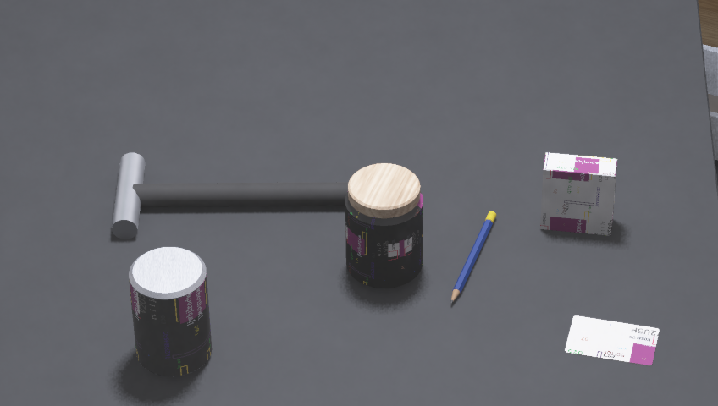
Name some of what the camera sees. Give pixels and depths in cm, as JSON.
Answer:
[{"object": "jar", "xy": [383, 226], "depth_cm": 230.9}, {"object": "can", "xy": [170, 311], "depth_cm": 221.6}]

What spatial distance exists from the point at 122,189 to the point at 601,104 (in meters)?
0.544

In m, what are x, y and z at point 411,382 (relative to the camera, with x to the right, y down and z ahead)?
(0.050, 0.174, 2.267)

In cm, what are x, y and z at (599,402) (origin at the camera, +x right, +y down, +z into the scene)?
(23.0, 19.1, 224.4)

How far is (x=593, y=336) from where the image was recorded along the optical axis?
7.589 feet

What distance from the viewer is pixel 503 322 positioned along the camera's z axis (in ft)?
7.646

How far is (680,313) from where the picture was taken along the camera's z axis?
233.8 cm

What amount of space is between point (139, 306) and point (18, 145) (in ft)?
1.312

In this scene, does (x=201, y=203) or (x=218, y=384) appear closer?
(x=218, y=384)

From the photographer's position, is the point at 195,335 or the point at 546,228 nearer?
the point at 195,335

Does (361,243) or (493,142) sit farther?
(493,142)

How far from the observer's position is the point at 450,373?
7.469ft

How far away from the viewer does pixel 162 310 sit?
2.216 m

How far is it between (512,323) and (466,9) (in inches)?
21.12

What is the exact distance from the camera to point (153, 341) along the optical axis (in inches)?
88.40

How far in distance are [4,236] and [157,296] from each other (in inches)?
11.72

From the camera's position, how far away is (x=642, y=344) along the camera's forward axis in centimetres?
230.3

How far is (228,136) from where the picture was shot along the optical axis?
256.2 centimetres
